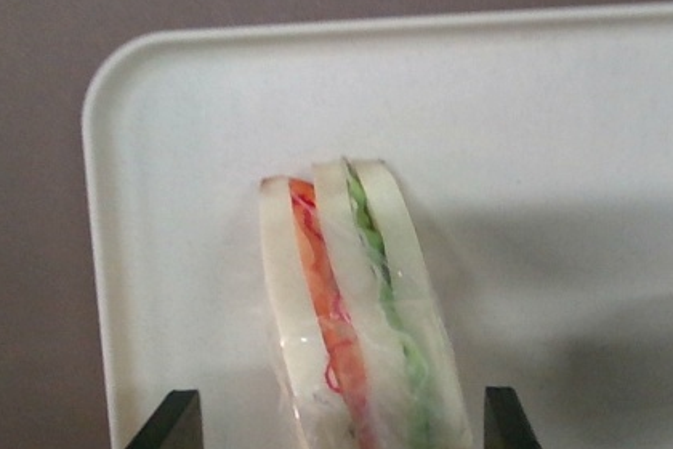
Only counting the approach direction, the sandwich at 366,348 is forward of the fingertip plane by 0.5 in.
